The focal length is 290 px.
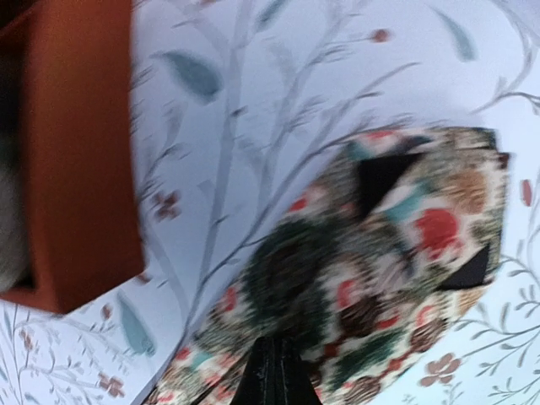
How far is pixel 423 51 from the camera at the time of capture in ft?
0.28

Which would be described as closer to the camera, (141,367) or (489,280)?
(489,280)

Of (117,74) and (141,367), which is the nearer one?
(117,74)

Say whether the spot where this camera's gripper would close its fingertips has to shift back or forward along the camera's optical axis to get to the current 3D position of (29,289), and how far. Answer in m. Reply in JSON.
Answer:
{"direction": "back", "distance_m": 0.035}

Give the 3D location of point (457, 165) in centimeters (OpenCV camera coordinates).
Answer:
(6.6, -1.2, 8.7)

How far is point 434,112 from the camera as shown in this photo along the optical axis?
0.09 m

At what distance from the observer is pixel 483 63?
0.272 feet

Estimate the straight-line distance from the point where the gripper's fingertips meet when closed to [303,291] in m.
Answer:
0.02

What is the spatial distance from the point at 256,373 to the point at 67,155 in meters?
0.08

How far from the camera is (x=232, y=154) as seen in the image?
3.88 inches

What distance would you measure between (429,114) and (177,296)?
0.12 meters

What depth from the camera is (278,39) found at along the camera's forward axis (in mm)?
93

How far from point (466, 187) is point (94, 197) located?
4.95 inches

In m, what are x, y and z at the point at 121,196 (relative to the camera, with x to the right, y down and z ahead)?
(-0.054, -0.001, 0.094)

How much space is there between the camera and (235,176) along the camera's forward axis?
9.9cm

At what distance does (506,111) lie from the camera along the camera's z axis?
83 millimetres

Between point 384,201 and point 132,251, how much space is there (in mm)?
92

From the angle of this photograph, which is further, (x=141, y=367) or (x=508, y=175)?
(x=141, y=367)

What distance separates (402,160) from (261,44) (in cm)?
6.5

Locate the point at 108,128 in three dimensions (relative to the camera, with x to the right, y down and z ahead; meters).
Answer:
(-0.057, -0.025, 0.087)

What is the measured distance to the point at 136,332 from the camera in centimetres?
11.0

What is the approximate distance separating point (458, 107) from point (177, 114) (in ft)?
0.34

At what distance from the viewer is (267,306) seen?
9.8 centimetres

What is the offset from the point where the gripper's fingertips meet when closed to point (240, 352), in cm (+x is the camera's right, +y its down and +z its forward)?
(-1.4, 0.6, 0.7)

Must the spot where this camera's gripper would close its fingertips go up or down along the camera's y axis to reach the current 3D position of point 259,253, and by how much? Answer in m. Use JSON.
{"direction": "up", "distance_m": 0.034}
